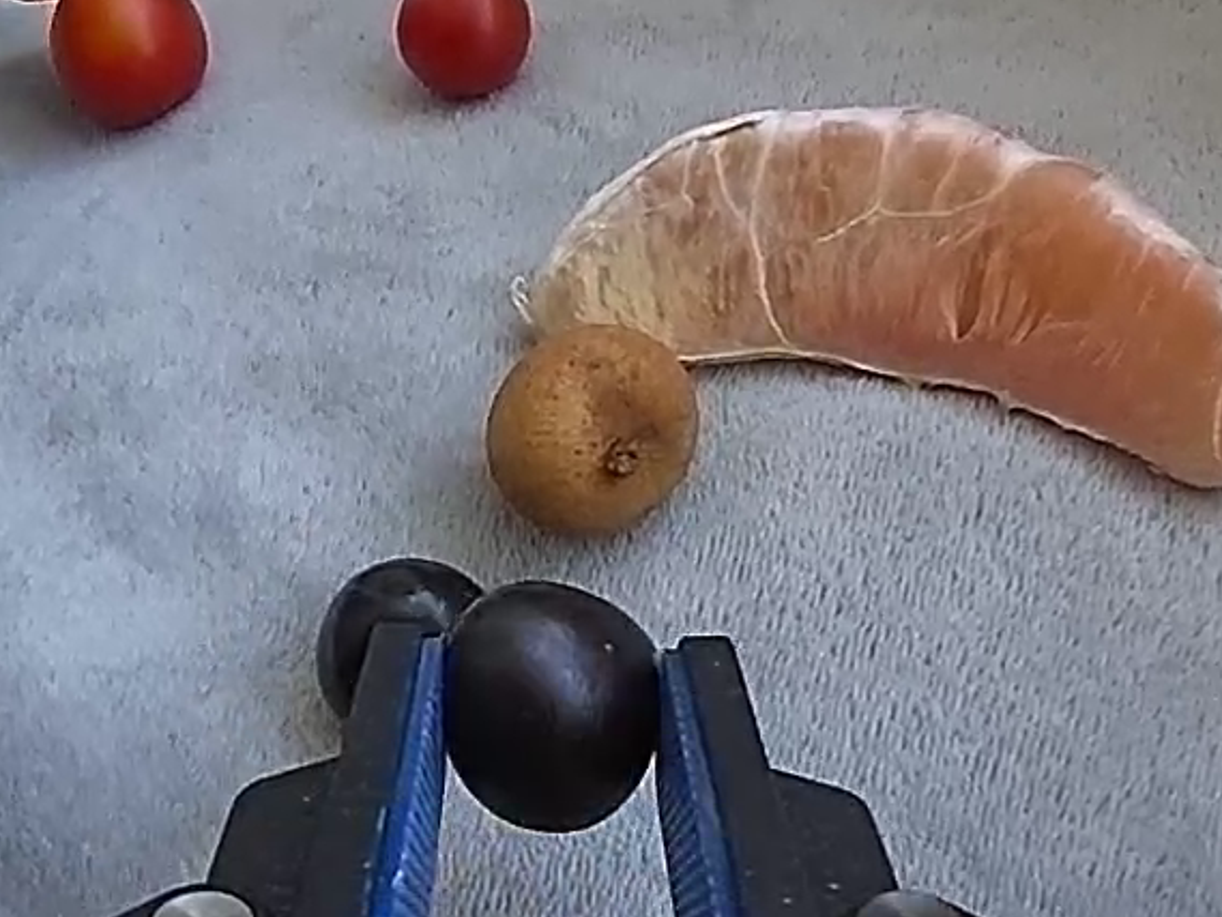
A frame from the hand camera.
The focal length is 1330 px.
Looking through the camera, the brown round fruit is about 0.17 metres away.
A grasp on the brown round fruit requires a jaw opening of about 0.03 metres.
The peeled pomelo segment at [930, 282] and the dark plum at [548, 701] sit about 0.09 metres from each other.
